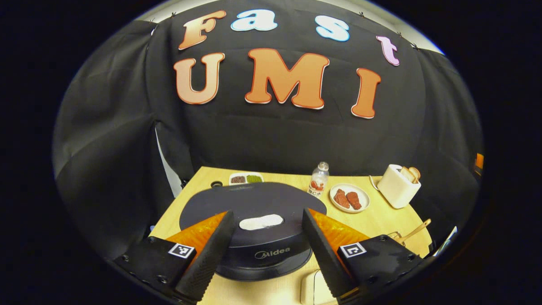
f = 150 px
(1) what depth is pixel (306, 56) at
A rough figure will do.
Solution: 49 centimeters.
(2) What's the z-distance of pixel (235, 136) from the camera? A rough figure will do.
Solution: 71 centimeters.
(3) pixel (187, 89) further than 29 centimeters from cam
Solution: Yes.
